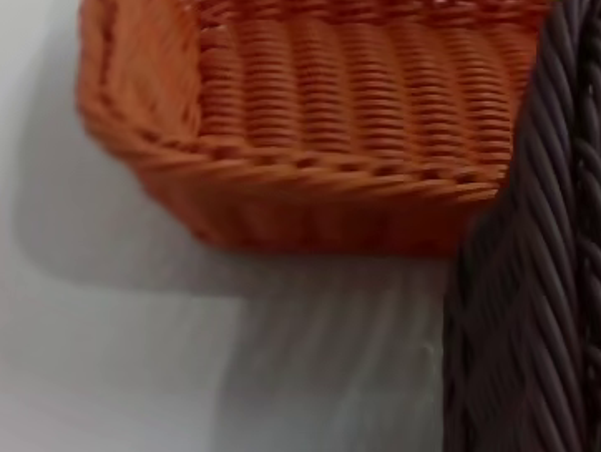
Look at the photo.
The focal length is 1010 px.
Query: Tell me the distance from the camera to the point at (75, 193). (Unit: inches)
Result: 19.4 in
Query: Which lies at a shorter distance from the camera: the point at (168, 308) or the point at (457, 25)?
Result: the point at (168, 308)
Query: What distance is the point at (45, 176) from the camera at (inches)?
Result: 19.6 in
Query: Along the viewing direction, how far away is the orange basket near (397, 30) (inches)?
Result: 22.9 in
